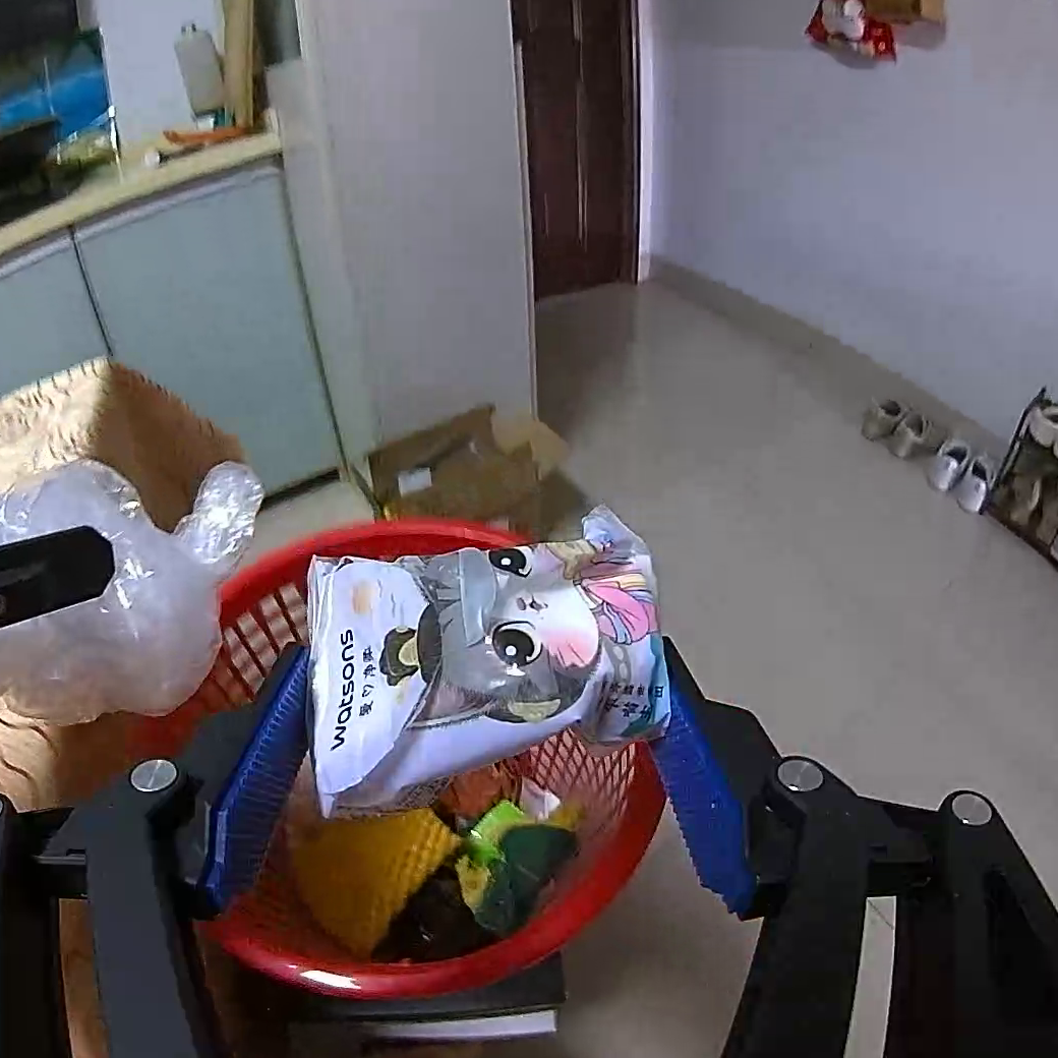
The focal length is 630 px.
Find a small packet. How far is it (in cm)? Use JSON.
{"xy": [458, 659], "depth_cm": 9.7}
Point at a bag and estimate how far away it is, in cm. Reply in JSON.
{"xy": [841, 25], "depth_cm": 102.0}
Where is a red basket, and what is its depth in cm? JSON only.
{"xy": [271, 931], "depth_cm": 16.7}
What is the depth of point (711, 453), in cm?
139.9
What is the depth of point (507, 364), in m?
1.09
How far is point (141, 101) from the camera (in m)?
1.12
